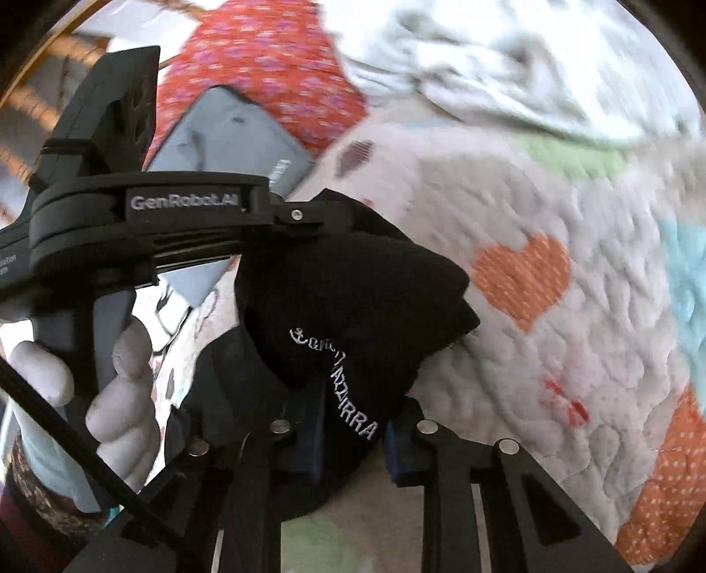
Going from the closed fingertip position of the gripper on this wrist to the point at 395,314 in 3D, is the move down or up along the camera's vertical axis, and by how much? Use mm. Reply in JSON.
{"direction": "up", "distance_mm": 33}

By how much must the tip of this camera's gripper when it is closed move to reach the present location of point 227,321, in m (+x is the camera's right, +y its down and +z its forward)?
(-0.162, -0.013, 0.205)

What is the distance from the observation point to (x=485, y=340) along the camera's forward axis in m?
0.111

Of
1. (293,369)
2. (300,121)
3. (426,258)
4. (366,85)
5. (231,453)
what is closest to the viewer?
(231,453)

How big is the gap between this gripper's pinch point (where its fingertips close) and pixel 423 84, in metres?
0.331

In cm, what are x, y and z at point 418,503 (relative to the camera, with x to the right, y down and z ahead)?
(3.0, 8.5, 9.1)

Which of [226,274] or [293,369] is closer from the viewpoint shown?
[293,369]

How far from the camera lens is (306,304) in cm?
11.1

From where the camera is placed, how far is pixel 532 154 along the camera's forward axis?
121 millimetres

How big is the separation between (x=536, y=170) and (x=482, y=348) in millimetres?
111

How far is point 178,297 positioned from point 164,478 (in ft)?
1.785

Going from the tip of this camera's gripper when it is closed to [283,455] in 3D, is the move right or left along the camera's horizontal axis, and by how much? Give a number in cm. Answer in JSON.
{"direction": "left", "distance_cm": 2.0}

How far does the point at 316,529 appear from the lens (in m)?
0.111

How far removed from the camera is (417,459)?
6.8 centimetres

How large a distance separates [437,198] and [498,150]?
0.060 m

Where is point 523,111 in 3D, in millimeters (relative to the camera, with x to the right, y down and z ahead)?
(116, -128, 118)

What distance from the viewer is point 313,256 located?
11.3 cm

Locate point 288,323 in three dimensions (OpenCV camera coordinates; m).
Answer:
(-0.026, 0.009, 0.117)

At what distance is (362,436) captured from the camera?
0.090 metres

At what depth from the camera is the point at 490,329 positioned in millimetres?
112

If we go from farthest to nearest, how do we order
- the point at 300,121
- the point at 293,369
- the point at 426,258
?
the point at 300,121 → the point at 293,369 → the point at 426,258

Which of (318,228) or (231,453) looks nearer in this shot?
(231,453)

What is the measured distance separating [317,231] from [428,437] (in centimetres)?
9.3

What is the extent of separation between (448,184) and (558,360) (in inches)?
5.71

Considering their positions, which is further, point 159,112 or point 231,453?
point 159,112

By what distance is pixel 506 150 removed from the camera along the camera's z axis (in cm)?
13.8

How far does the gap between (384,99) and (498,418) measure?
442mm
